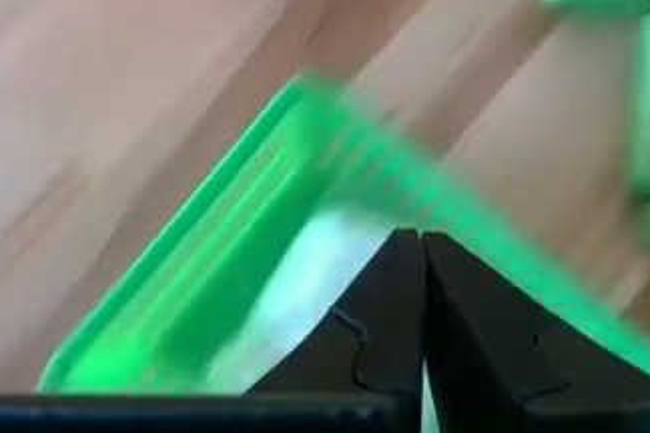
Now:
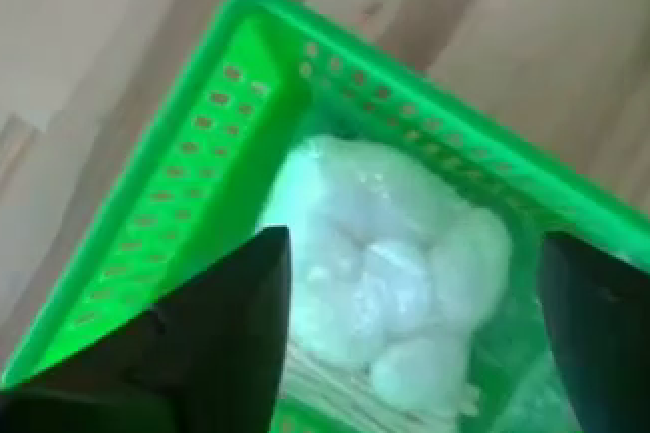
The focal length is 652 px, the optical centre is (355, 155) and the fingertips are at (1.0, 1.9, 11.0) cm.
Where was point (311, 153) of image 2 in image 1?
[329, 221]
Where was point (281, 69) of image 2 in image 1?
[307, 154]
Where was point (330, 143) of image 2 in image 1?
[344, 216]
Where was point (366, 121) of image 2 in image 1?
[376, 202]
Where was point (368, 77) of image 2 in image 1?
[383, 166]
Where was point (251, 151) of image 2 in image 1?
[266, 223]
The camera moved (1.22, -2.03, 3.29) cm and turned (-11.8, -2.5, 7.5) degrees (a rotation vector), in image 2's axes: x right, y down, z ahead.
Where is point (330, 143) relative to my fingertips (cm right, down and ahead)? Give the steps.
Match in image 1: (344, 216)
Lens distortion: small
Corrected for the turn = (344, 216) rotated by (11.8, 2.5, -7.5) degrees = (372, 81)
Parallax in y = 81 - 143 = -62 px
Pixels from centre = 81 - 155 = -74 px
Depth = (focal length × move down - pixels from centre × move ahead) / parallax = (652 × (-2.03) - (-74) × 3.29) / (-62) = (-1323.56 - (-243.46)) / (-62) = -1080.1 / (-62) = 17.4 cm
Right of the camera = (x - centre x) × depth / focal length = (330 - 355) × 17.4 / 652 = -0.7 cm
Down from the camera = (y - centre y) × depth / focal length = (143 - 155) × 17.4 / 652 = -0.3 cm
Offset = (right, down, depth) - fingertips = (-0.7, -0.3, 17.4) - (1.0, 1.9, 11.0) = (-1.7, -2.2, 6.4) cm
Is that point where the fingertips would close? no
